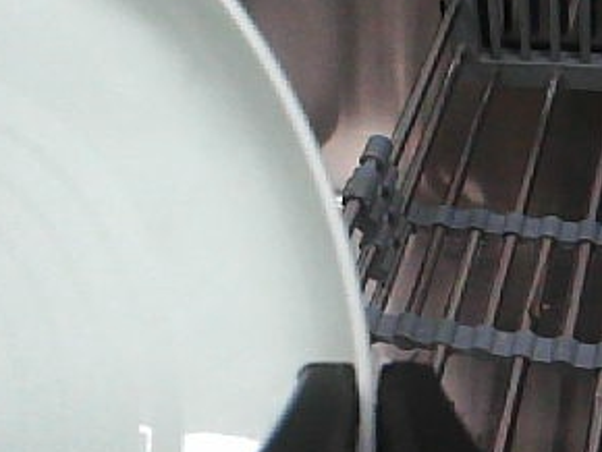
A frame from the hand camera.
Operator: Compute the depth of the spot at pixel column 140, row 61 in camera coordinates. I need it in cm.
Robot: 15.7 centimetres.
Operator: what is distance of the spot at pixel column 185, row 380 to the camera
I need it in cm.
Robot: 15.4 centimetres.
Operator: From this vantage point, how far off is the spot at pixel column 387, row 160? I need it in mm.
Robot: 463 millimetres.
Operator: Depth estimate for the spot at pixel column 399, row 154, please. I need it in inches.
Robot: 18.9 inches.
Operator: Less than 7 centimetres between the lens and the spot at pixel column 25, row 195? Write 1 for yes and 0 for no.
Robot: 0
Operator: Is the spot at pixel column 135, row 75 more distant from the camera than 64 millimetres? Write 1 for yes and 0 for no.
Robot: 1
